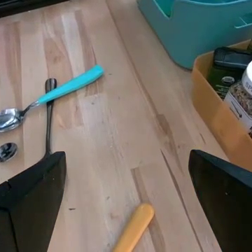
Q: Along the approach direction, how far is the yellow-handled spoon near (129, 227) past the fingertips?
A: Around 9.0 centimeters to go.
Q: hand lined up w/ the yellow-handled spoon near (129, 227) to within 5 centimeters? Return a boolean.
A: False
